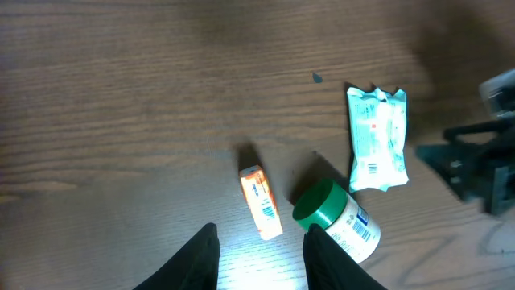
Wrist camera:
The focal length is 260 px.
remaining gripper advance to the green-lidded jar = 14.6 cm
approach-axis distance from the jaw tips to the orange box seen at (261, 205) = 15.3 cm
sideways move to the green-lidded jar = 8.0 cm to the right
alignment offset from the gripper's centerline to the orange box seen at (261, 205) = 0.3 cm to the right, 10.8 cm down
